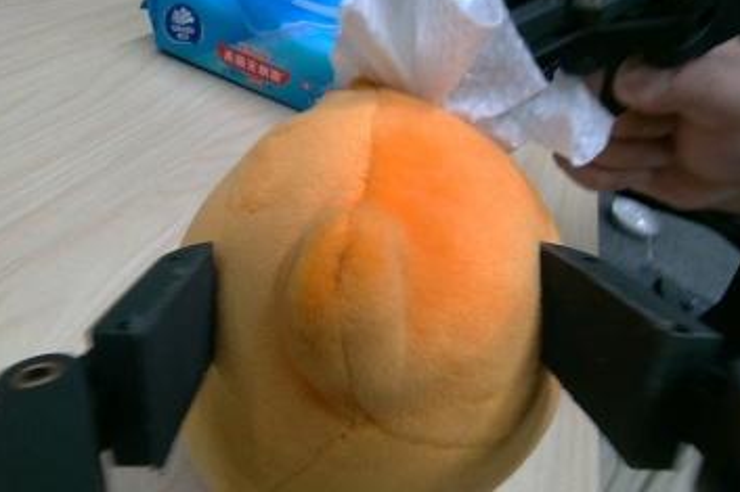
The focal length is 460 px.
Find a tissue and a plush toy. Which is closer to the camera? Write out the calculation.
Tissue: at (430, 42), depth ≈ 10.6 cm
Plush toy: at (380, 388), depth ≈ 7.5 cm
Compare the depths: 7.5 < 10.6
Closer: plush toy
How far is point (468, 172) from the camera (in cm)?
8.8
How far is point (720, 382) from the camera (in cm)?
6.4
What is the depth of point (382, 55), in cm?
11.2
